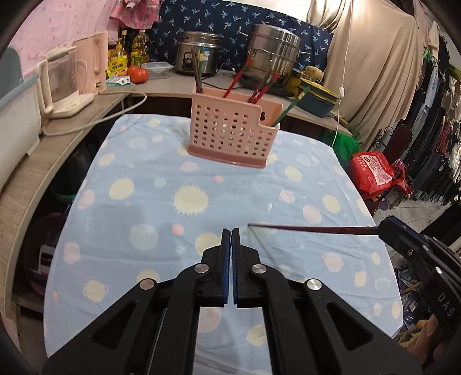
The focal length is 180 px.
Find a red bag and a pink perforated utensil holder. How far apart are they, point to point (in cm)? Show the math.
Red bag: at (374, 170), depth ~ 85.3 cm
Pink perforated utensil holder: at (231, 135), depth ~ 35.6 cm
Offset across the image ~ 91.9 cm
Depth offset = 85.3 - 35.6 = 49.7 cm
Total distance = sqrt(offset across the image**2 + depth offset**2) = sqrt(91.9**2 + 49.7**2) = 104.5 cm
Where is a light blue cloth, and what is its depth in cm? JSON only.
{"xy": [202, 202], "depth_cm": 31.3}
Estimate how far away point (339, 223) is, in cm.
33.6
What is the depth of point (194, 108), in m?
0.32
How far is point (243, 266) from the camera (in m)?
0.08
